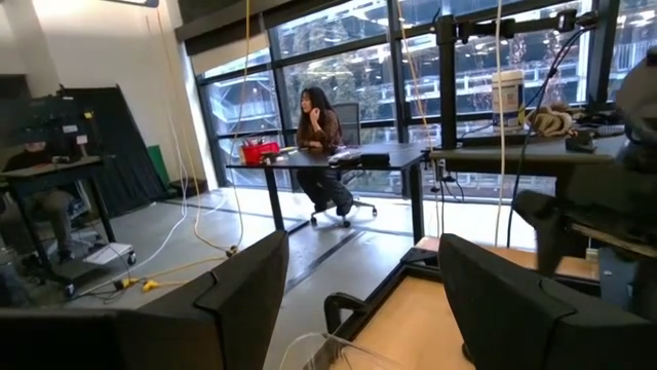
more distant of point (83, 123) / point (271, 316): Point (83, 123)
more remote of point (437, 162) and point (225, 29): Point (225, 29)
depth order point (84, 266) vs point (554, 288) - farther: Point (84, 266)
camera range to point (66, 296): 8 feet
